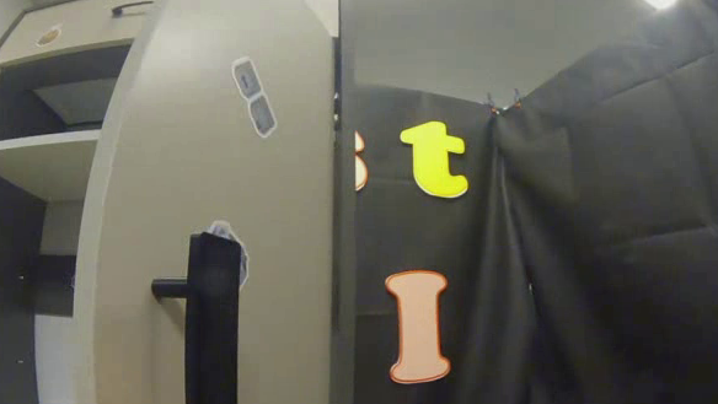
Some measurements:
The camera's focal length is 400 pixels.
Question: camera to the point at (x=509, y=327) distance pls
Answer: 93.2 centimetres.

Question: camera to the point at (x=476, y=210) distance pls
Answer: 108.4 centimetres.

Question: camera to the point at (x=157, y=286) distance pls
Answer: 15.7 centimetres.

Question: camera to the point at (x=401, y=171) distance pls
Answer: 108.0 centimetres.

